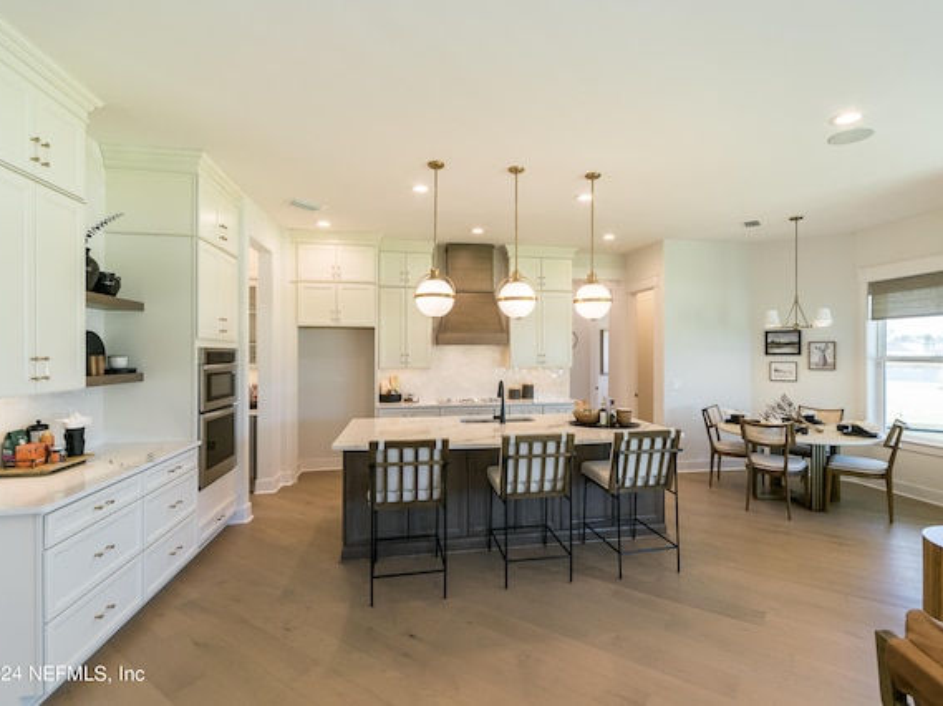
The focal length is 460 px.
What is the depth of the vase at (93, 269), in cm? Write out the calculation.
Opposite edges: (89, 248), (89, 291)
Physical size ≈ 25.7 cm
Apparent size = 291 - 248 = 43 px
Distance from the camera = focal length * physical size / apparent size = 460 * 25.7 / 43 = 274.9 cm
